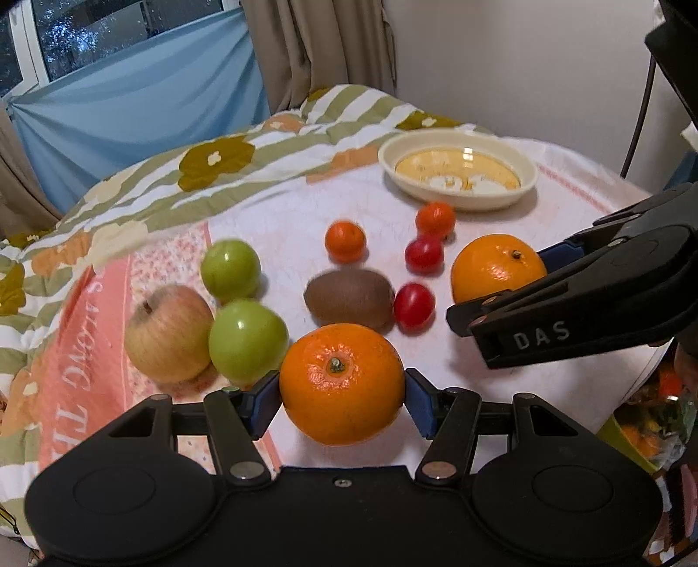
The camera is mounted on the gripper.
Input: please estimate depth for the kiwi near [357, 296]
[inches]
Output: 8.7 inches
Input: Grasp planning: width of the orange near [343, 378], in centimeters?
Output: 5.2 centimeters
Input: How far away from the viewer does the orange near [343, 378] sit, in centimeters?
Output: 12.5 centimeters
